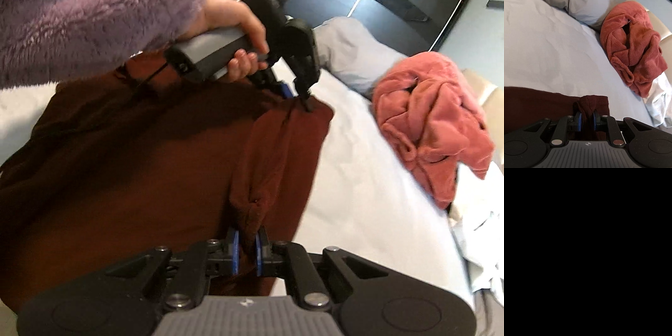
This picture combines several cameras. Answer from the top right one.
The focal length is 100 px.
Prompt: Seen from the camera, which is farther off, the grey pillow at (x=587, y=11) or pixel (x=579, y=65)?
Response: grey pillow at (x=587, y=11)

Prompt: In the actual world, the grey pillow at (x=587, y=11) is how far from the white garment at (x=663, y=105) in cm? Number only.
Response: 57.5

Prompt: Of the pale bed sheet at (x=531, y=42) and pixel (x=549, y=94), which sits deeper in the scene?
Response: pale bed sheet at (x=531, y=42)

